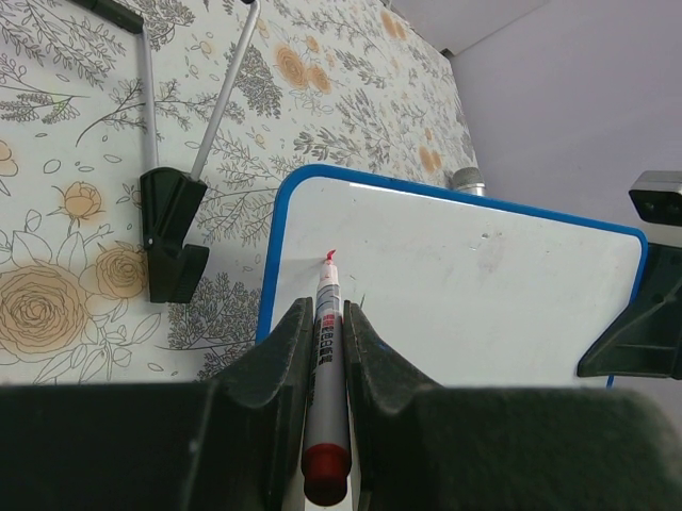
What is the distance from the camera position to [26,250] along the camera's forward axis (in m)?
0.178

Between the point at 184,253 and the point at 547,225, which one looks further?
the point at 547,225

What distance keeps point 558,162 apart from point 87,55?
745mm

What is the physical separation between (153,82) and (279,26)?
0.550ft

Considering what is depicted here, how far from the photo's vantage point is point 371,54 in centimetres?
51.1

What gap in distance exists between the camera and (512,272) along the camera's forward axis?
26.1 centimetres

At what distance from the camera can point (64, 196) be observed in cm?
19.6

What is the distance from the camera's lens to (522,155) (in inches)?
30.38

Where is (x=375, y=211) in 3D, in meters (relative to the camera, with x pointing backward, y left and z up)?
(-0.212, -0.022, 0.024)

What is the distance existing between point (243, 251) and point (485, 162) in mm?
671

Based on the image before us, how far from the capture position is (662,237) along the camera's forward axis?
0.353 meters

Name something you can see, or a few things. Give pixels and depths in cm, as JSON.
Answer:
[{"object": "red-capped marker", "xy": [325, 362], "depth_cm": 10.9}, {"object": "board", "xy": [469, 287], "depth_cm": 24.9}, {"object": "small red stroke", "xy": [330, 253], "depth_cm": 20.6}]

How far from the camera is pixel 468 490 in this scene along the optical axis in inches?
1.16

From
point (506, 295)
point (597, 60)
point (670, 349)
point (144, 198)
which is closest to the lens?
point (144, 198)

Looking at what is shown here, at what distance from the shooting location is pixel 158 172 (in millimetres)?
220

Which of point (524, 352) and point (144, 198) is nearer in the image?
point (144, 198)

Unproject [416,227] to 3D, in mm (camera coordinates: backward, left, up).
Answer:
(-224, -45, 17)

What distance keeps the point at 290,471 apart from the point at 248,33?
19.2cm
